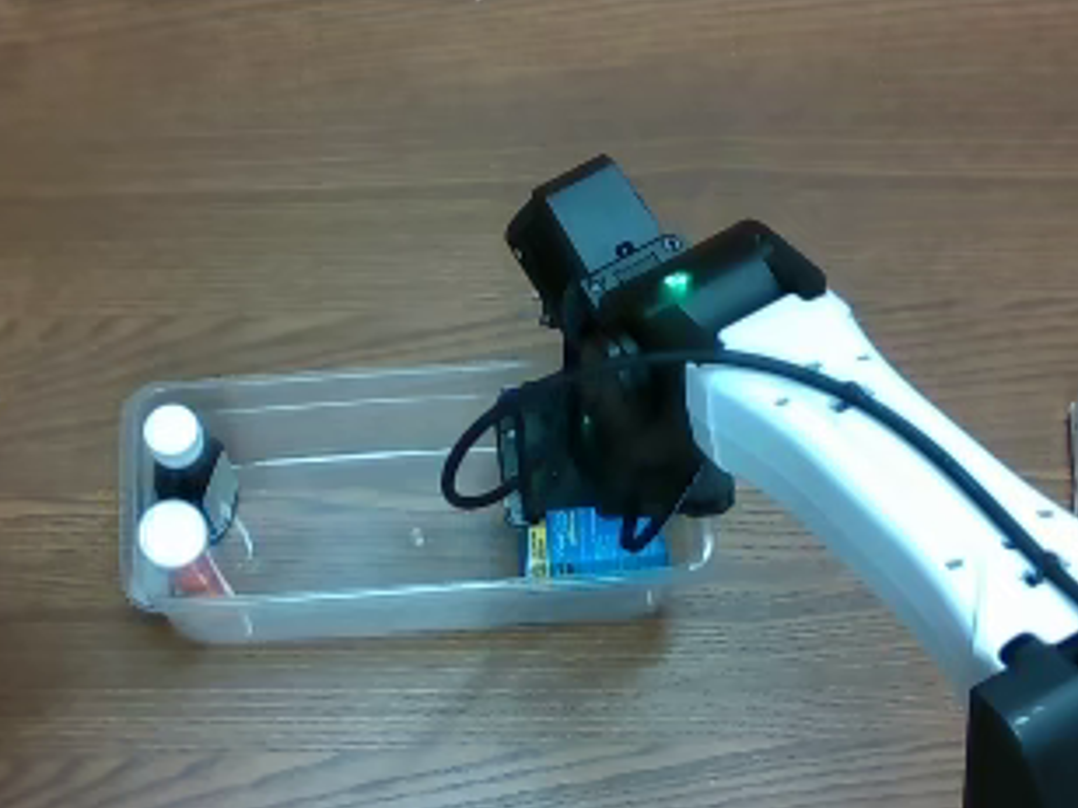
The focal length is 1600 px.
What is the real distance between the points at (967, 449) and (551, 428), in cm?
28.0
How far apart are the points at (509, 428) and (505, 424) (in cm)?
0.3
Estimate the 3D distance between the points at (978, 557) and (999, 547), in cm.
0.8
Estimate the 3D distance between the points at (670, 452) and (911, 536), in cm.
20.6
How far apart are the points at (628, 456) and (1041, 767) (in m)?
0.301
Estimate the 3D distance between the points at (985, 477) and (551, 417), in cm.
29.3
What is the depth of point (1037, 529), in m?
0.502
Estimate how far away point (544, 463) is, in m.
0.779
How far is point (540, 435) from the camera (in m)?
0.782
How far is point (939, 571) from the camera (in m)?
0.503
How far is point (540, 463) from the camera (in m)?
0.779
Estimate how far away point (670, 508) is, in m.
0.787
